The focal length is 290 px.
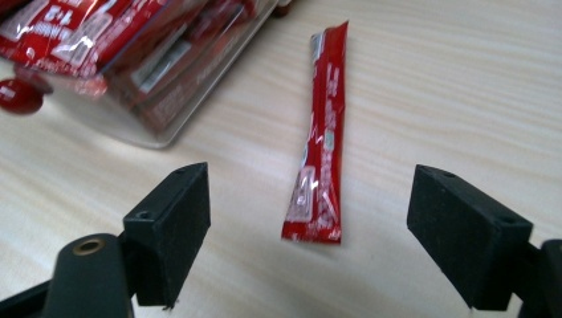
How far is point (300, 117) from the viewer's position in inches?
6.67

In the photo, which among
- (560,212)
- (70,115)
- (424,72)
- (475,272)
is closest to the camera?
(475,272)

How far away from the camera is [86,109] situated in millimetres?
137

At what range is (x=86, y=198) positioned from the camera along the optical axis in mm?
143

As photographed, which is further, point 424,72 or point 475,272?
point 424,72

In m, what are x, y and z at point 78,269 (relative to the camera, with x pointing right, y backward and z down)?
(-0.037, -0.053, 0.021)

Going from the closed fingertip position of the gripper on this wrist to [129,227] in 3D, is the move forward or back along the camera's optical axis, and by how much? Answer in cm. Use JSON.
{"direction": "back", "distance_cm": 4.9}

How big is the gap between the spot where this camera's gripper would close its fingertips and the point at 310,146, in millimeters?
40

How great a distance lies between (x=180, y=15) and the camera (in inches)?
4.87

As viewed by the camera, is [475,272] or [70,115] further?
[70,115]

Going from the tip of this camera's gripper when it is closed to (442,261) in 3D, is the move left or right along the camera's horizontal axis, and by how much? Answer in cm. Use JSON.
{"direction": "right", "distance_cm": 3.7}

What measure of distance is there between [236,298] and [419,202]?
0.08 metres

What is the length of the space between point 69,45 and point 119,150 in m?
0.06

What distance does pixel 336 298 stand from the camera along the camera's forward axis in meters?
0.12

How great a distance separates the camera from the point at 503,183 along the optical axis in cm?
14.8

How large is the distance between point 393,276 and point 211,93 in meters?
0.14

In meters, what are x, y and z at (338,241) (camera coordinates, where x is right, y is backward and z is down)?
(0.026, -0.128, 0.037)

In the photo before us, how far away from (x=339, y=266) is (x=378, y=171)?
0.05 meters

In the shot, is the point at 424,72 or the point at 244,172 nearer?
the point at 244,172

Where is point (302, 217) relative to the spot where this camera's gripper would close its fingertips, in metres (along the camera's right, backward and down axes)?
(0.001, -0.021, 0.021)

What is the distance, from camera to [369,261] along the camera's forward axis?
12.8 centimetres

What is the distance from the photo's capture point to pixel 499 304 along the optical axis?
6.9cm

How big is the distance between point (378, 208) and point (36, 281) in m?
0.16

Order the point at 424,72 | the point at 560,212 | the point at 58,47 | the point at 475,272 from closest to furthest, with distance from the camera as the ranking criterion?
the point at 475,272 → the point at 58,47 → the point at 560,212 → the point at 424,72

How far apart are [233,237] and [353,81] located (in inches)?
4.76

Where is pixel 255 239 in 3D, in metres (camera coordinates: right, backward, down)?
(-0.012, -0.133, 0.037)

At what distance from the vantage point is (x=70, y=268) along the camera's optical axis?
54 millimetres
